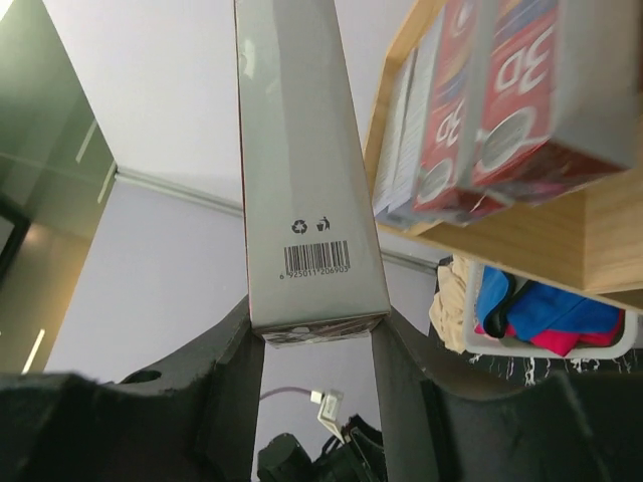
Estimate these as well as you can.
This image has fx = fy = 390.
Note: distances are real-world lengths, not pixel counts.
The point at (330,379) and the point at (367,160) sit about 83 cm from each other.
The long cardboard toothpaste box seen at (306,171) and the point at (463,71) sit about 18 cm from each other.
The point at (24,59) and the point at (417,39) sit about 244 cm from each other.
The point at (487,190) and the point at (347,265) sit about 12 cm from each other.
